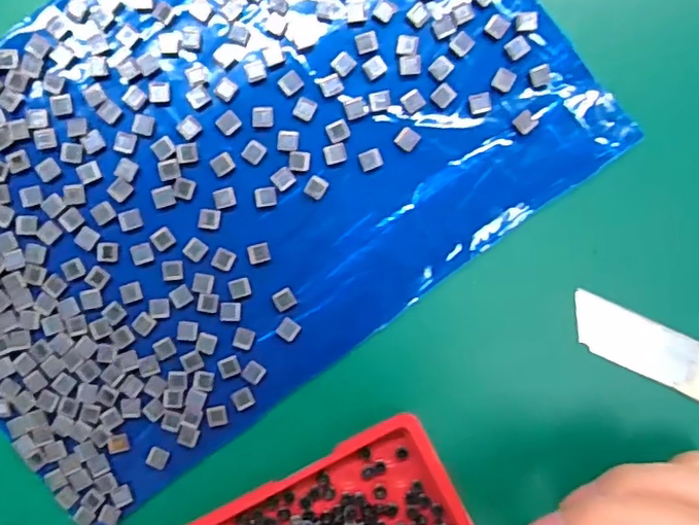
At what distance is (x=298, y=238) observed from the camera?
0.199m

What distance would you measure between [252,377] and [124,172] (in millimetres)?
79

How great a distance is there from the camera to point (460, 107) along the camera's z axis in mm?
205

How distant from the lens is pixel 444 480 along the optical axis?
7.64 inches

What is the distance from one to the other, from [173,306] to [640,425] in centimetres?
16.6

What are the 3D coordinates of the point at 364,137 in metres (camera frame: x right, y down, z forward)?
(0.005, -0.041, 0.200)

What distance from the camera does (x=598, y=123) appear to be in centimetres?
20.5

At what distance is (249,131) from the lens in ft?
0.647

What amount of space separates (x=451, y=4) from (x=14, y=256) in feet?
0.544

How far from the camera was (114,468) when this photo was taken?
0.192 m

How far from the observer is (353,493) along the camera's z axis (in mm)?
199

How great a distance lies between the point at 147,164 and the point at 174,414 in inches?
3.28

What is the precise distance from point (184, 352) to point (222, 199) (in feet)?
0.172

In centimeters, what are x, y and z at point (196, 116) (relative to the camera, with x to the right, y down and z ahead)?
(-5.1, -4.8, 19.6)

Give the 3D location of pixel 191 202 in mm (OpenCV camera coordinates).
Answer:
(-52, -20, 196)

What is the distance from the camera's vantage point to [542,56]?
207 mm

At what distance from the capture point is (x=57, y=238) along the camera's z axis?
19.2cm

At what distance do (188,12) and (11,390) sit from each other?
0.452 feet
